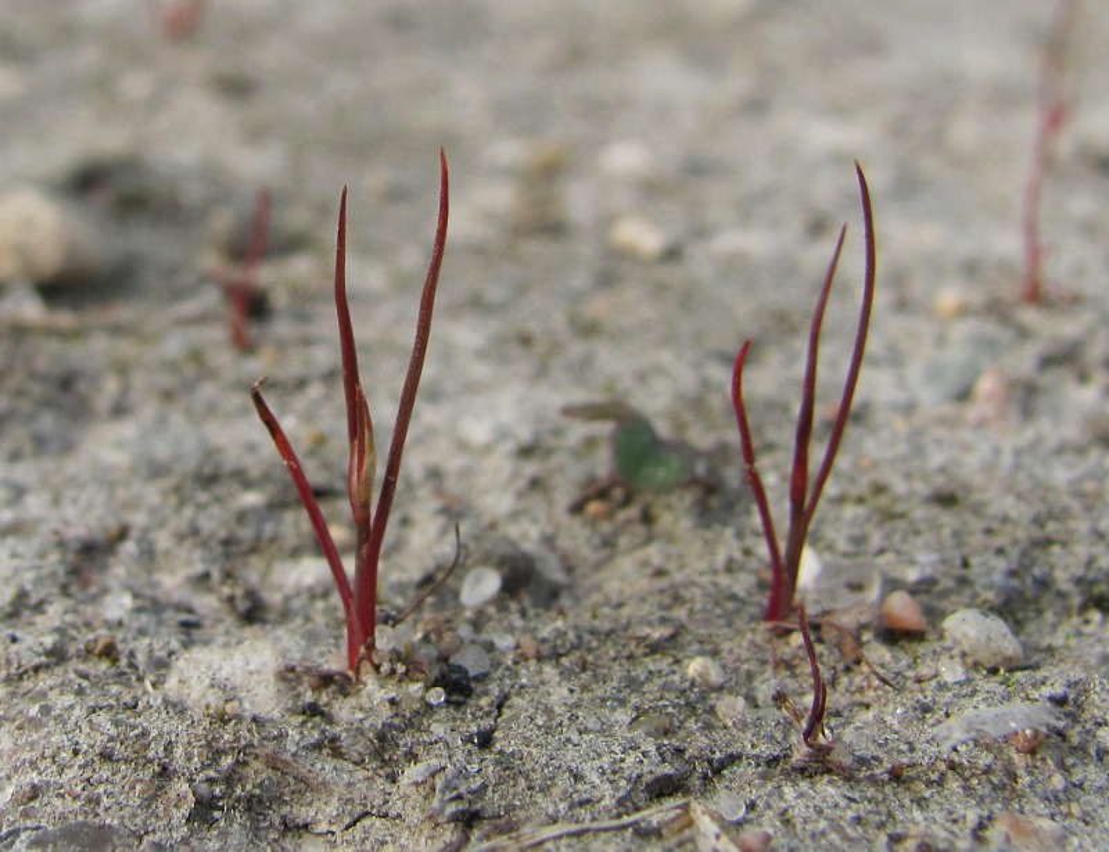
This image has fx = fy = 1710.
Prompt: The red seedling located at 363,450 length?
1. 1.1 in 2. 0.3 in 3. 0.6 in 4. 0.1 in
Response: 1

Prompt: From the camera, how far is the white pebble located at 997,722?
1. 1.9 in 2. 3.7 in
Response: 2

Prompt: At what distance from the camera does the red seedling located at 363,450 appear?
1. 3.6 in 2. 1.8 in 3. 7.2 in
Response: 1

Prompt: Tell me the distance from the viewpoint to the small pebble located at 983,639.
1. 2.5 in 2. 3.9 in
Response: 2

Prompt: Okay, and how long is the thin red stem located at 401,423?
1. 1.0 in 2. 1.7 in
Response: 1

